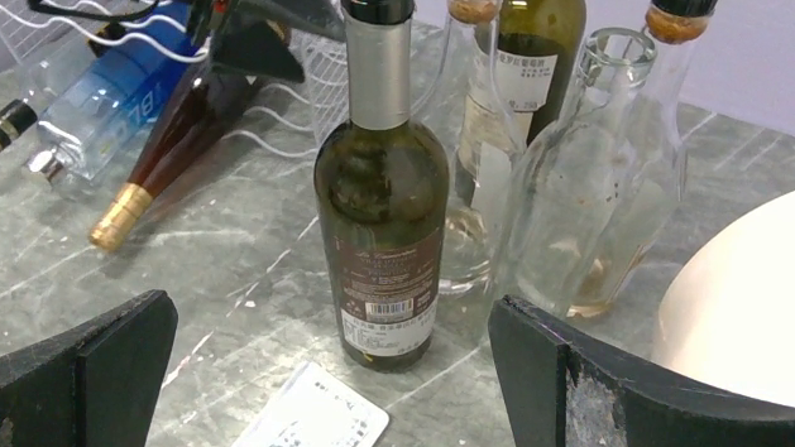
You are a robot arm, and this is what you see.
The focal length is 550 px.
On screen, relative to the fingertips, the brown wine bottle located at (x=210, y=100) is higher.
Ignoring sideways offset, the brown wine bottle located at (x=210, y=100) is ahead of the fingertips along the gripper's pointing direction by 37.5 cm.
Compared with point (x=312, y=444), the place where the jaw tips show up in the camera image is higher.
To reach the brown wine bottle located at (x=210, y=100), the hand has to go left.
